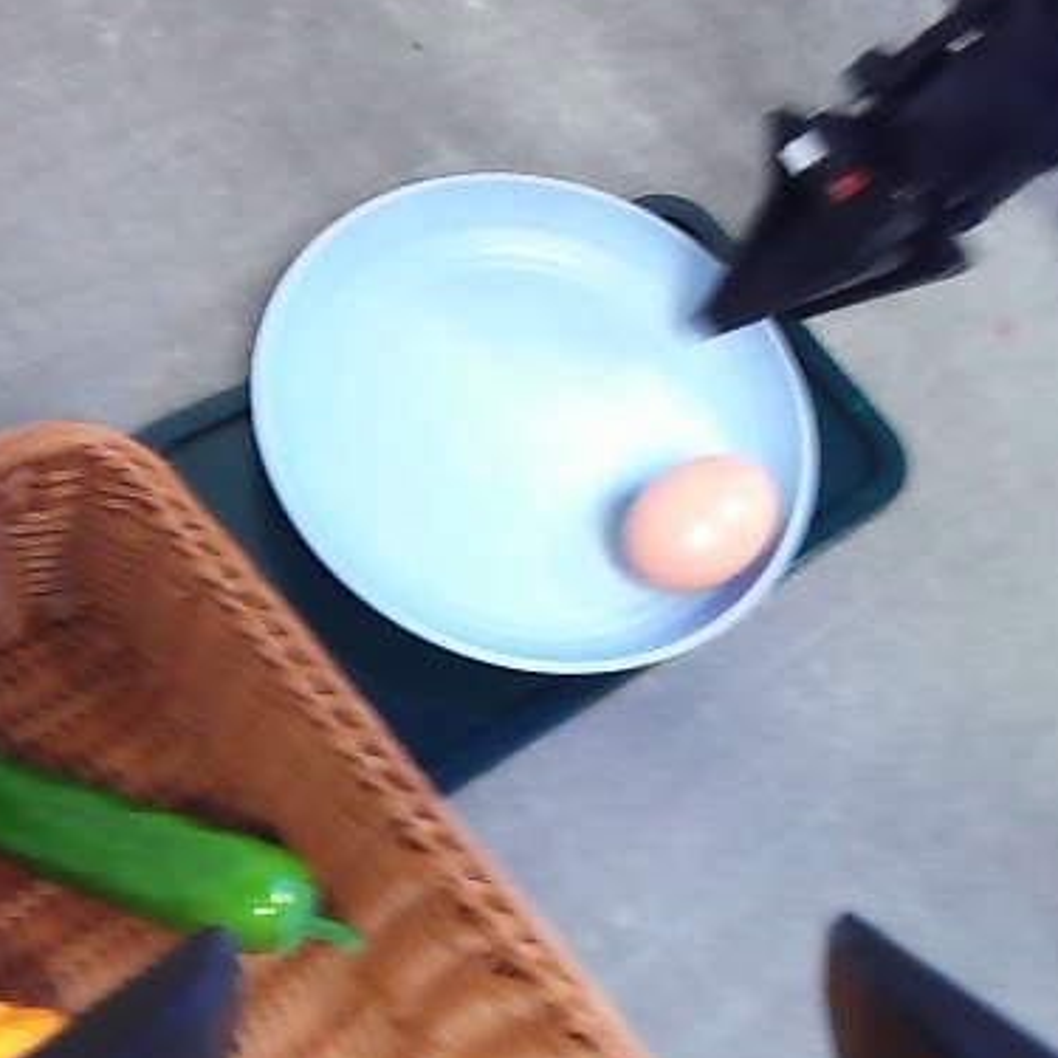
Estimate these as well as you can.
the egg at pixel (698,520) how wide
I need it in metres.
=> 0.06 m.
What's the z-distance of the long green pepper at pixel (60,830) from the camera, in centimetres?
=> 36 cm.
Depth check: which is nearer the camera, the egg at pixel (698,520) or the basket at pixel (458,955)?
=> The basket.
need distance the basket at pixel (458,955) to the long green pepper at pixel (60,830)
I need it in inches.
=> 5 in.
